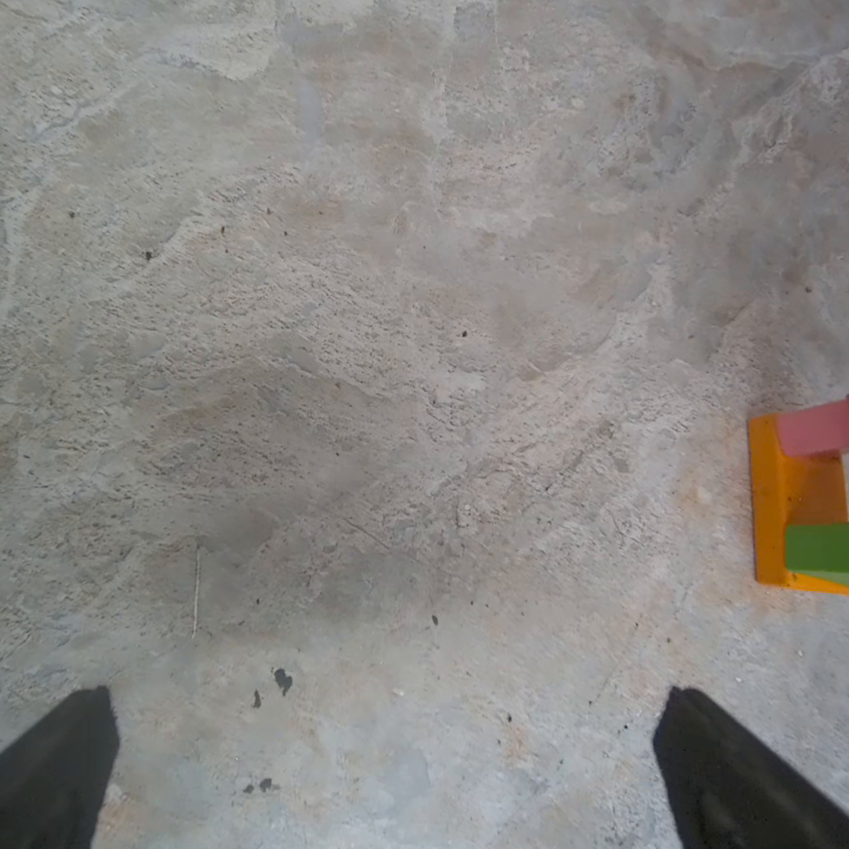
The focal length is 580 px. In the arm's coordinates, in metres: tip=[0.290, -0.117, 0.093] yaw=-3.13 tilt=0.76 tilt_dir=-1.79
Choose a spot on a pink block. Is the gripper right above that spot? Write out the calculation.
Pink block: at (817, 432)
Going straight down, the gripper lands at: (319, 646)
Error right in the image ≈ 0.164 m
Error up in the image ≈ 0.061 m
Image right, in the arm's axes = (cos(yaw), sin(yaw)) = (cos(-3.13), sin(-3.13)) = (-1.000, -0.012)
Image up, in the arm's axes = (-sin(yaw), cos(yaw)) = (0.012, -1.000)
Move = error right × image right + error up × image up = 0.164 × (-1.000, -0.012) + 0.061 × (0.012, -1.000) = (-0.163, -0.063) m
Target = tip + move = (0.290, -0.117) + (-0.163, -0.063) = (0.127, -0.180) m
Length of the move = √((-0.163)² + (-0.063)²) = 0.175 m
Lined up (within 0.02 m)? 0.175 ≥ 0.02, so no
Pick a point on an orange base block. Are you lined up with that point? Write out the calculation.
Orange base block: at (799, 494)
Going straight down, the gripper lands at: (319, 646)
Error right in the image ≈ 0.169 m
Error up in the image ≈ 0.043 m
Image right, in the arm's axes = (cos(yaw), sin(yaw)) = (cos(-3.13), sin(-3.13)) = (-1.000, -0.012)
Image up, in the arm's axes = (-sin(yaw), cos(yaw)) = (0.012, -1.000)
Move = error right × image right + error up × image up = 0.169 × (-1.000, -0.012) + 0.043 × (0.012, -1.000) = (-0.168, -0.045) m
Target = tip + move = (0.290, -0.117) + (-0.168, -0.045) = (0.122, -0.162) m
Length of the move = √((-0.168)² + (-0.045)²) = 0.174 m
Lined up (within 0.02 m)? 0.174 ≥ 0.02, so no
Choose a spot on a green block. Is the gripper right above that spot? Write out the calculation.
Green block: at (840, 552)
Going straight down, the gripper lands at: (319, 646)
Error right in the image ≈ 0.159 m
Error up in the image ≈ 0.024 m
Image right, in the arm's axes = (cos(yaw), sin(yaw)) = (cos(-3.13), sin(-3.13)) = (-1.000, -0.012)
Image up, in the arm's axes = (-sin(yaw), cos(yaw)) = (0.012, -1.000)
Move = error right × image right + error up × image up = 0.159 × (-1.000, -0.012) + 0.024 × (0.012, -1.000) = (-0.159, -0.026) m
Target = tip + move = (0.290, -0.117) + (-0.159, -0.026) = (0.131, -0.143) m
Length of the move = √((-0.159)² + (-0.026)²) = 0.161 m
Lined up (within 0.02 m)? 0.161 ≥ 0.02, so no
